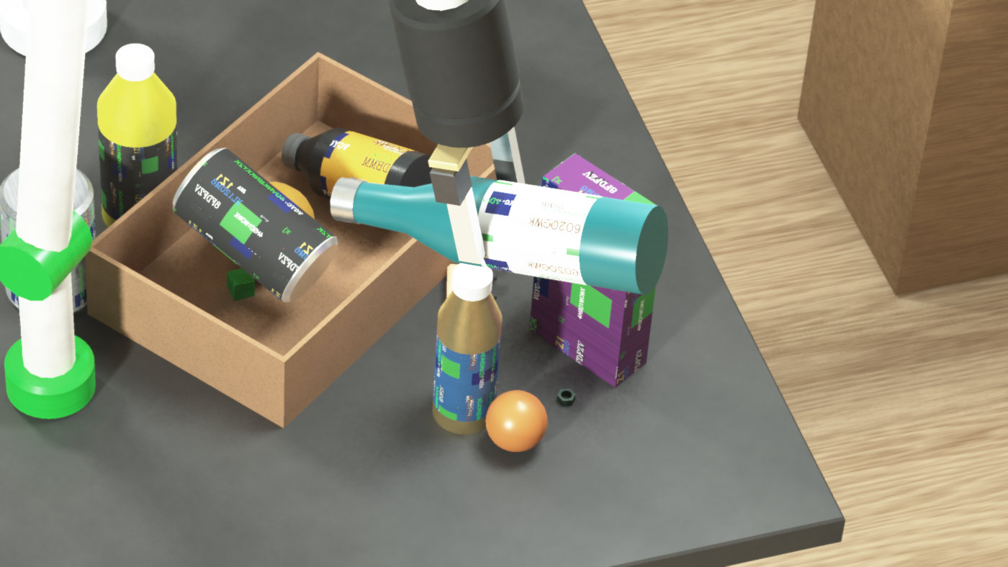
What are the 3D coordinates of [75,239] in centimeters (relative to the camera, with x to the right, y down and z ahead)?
(-32.2, -3.3, 248.4)

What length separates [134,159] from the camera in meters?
2.66

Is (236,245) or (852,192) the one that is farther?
(852,192)

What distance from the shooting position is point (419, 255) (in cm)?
265.2

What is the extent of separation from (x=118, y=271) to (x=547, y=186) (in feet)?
1.13

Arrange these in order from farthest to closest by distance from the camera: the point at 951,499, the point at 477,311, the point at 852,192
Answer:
the point at 852,192 → the point at 951,499 → the point at 477,311

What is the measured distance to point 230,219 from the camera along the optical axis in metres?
2.59

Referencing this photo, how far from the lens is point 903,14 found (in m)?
3.47

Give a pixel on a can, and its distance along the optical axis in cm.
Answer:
(255,224), 258.3 cm

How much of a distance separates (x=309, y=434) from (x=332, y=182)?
239 mm

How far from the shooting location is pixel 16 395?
2570 mm

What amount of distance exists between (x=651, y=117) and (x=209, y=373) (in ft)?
4.29

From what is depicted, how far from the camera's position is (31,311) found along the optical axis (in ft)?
8.25

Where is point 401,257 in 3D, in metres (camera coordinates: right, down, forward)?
(-0.081, -0.020, 2.625)

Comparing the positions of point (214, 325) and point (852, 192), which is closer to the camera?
point (214, 325)

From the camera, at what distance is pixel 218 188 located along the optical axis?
259.0cm

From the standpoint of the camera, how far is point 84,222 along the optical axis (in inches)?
98.18

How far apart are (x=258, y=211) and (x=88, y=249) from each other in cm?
14.9

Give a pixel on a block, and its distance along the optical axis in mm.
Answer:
(240, 284), 2666 mm
